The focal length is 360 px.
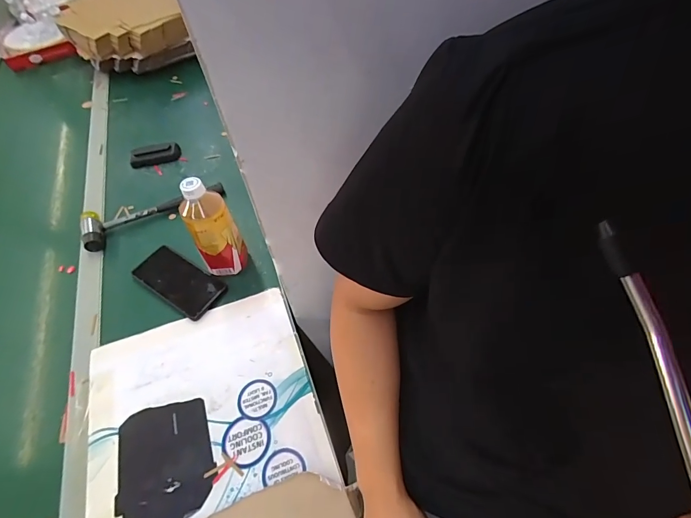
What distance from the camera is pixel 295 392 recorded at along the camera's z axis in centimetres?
52.3

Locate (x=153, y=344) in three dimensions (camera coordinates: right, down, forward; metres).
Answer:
(-0.302, 0.134, 0.571)

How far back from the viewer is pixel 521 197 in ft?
0.827

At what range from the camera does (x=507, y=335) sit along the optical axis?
0.885 ft

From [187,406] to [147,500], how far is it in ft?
0.376

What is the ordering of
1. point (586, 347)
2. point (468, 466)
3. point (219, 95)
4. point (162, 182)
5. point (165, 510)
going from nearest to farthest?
point (586, 347), point (219, 95), point (468, 466), point (165, 510), point (162, 182)

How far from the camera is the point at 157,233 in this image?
2.304ft

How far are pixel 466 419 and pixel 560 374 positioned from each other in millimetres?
98

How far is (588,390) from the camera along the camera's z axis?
25.8cm

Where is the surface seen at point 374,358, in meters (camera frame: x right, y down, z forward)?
(0.032, 0.108, 0.393)

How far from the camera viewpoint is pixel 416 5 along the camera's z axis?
298 millimetres

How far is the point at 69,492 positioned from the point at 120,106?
0.892m

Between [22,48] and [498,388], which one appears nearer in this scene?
[498,388]

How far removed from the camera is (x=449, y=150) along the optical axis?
0.821ft

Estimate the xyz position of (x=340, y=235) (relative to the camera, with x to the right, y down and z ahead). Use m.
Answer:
(-0.004, -0.020, 0.297)

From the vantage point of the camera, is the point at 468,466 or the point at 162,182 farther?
the point at 162,182

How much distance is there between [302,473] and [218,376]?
0.611 feet

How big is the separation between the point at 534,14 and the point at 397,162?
0.111 m

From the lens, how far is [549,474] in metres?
0.295

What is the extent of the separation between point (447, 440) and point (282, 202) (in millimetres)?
291

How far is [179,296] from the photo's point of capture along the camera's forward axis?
24.17 inches

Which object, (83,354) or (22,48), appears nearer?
(83,354)

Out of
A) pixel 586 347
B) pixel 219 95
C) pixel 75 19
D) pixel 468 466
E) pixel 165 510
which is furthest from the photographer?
pixel 75 19
